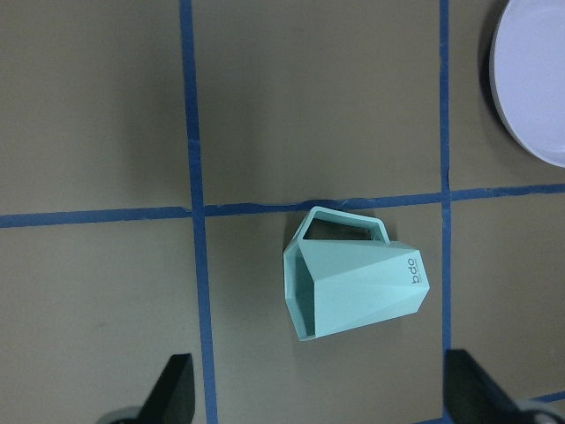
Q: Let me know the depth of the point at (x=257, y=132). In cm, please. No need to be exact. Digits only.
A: 36
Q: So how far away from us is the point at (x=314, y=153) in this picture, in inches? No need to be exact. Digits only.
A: 15
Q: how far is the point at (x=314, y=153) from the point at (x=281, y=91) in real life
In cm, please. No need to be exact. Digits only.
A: 6
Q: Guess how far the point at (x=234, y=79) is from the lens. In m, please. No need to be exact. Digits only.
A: 0.35
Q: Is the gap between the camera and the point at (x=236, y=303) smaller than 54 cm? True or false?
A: True.
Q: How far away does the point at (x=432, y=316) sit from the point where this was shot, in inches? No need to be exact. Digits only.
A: 17
